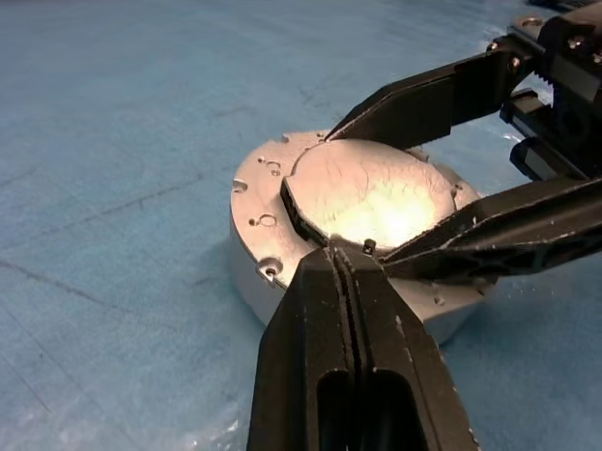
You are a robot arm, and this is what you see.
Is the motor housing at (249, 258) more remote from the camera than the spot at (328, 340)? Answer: yes
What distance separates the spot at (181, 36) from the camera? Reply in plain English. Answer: Judging by eye, the spot at (181, 36) is 35.5 centimeters from the camera.
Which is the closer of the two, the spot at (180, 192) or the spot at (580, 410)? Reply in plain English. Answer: Measured from the camera, the closer of the spot at (180, 192) and the spot at (580, 410) is the spot at (580, 410).
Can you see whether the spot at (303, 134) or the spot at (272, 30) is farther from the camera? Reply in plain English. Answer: In terms of distance to the camera, between the spot at (303, 134) and the spot at (272, 30) the larger belongs to the spot at (272, 30).
